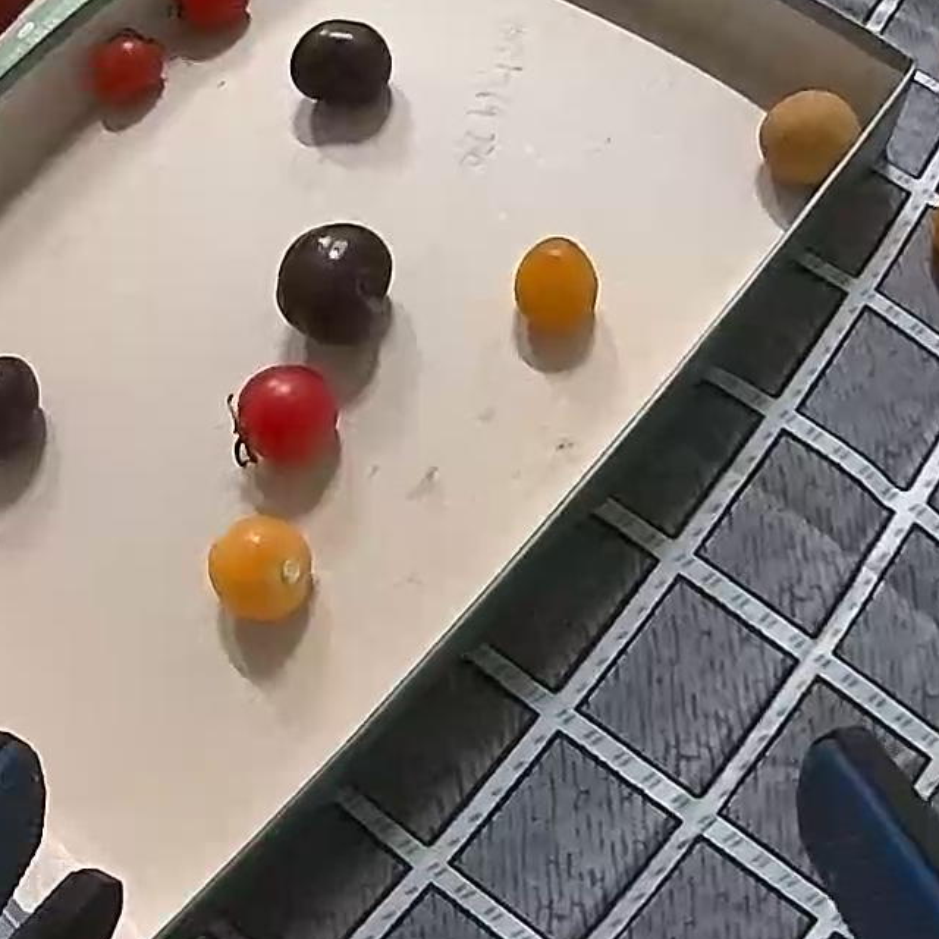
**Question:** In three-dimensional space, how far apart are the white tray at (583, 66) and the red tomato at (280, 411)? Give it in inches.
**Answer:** 5.3

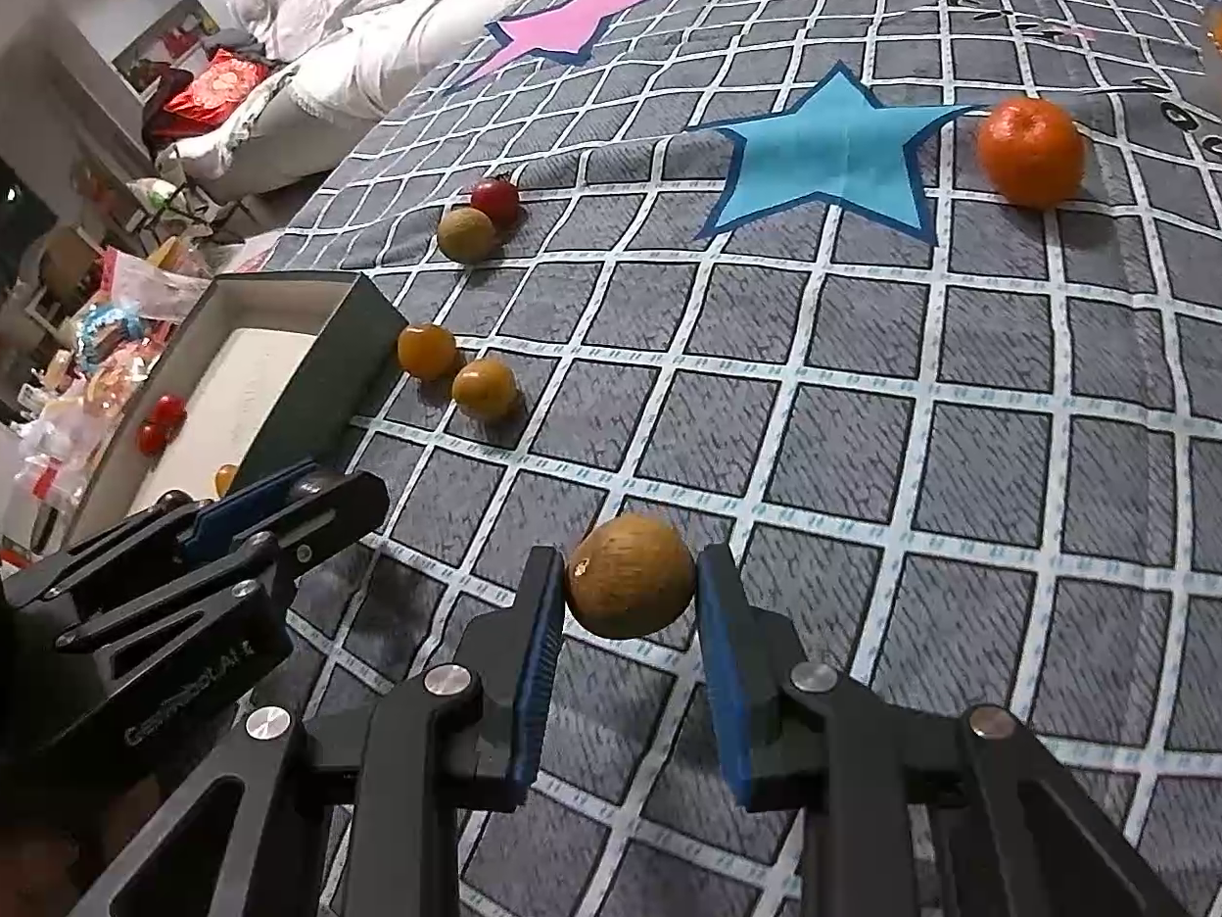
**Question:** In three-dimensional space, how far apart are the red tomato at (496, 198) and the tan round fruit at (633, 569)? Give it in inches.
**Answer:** 8.1

